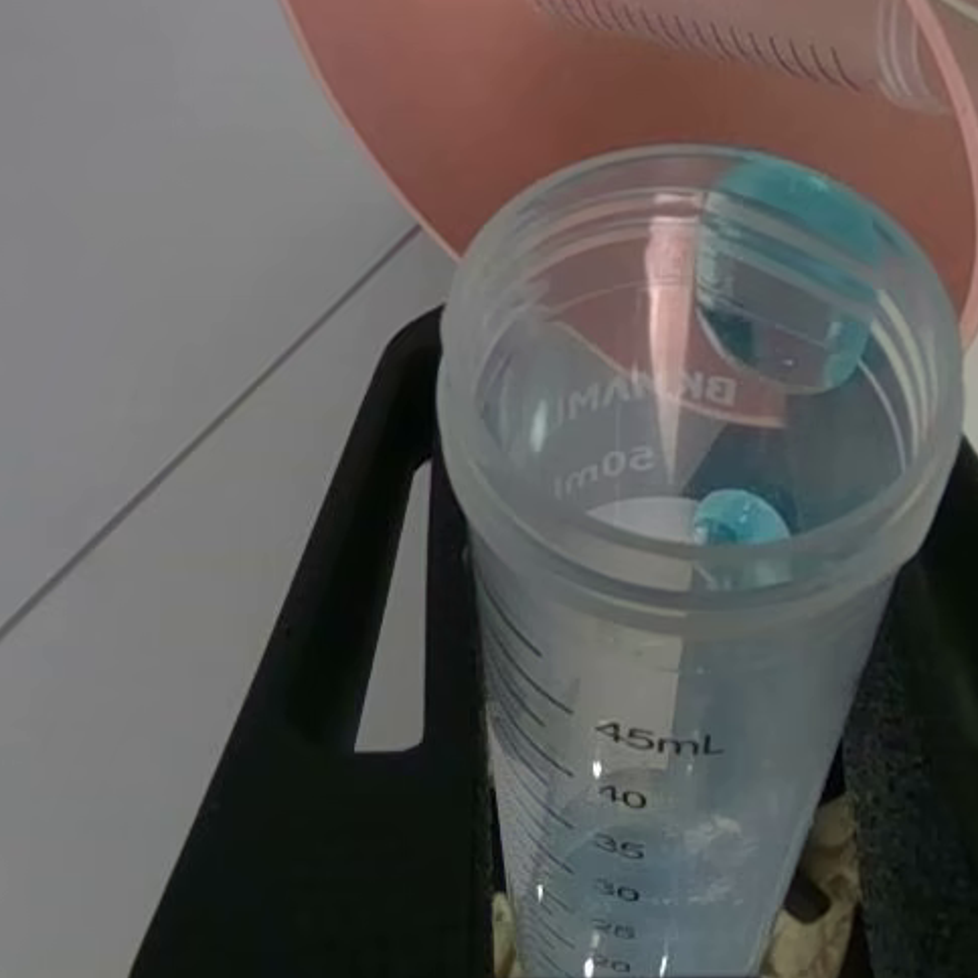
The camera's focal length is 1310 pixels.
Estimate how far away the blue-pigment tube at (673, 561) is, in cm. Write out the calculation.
True size ≈ 3.0 cm
Edges: (472, 561), (908, 561)
Size in the image = 908 - 472 = 436 px
Depth = focal length × true size / size in the image = 1310 × 3.0 / 436 = 9.0 cm
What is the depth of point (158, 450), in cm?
39.8
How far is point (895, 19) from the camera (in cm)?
18.8
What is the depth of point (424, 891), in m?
0.07
